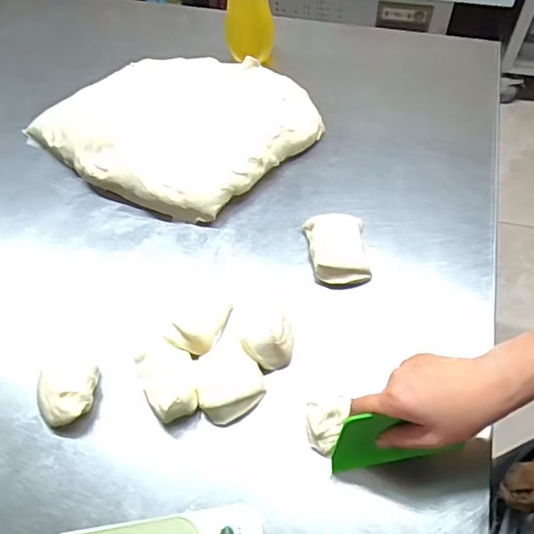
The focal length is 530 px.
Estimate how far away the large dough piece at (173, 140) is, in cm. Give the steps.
Edges: (22, 131), (324, 131)
Physical size ~ 43.3 cm
Size in the image = 324 - 22 = 302 px
Distance = focal length * physical size / size in the image = 530 * 43.3 / 302 = 76.0 cm
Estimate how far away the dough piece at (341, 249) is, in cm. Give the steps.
Edges: (330, 213), (343, 286)
Physical size ~ 8.9 cm
Size in the image = sqrt((343 - 330)**2 + (286 - 213)**2) = 74 px
Distance = focal length * physical size / size in the image = 530 * 8.9 / 74 = 63.7 cm
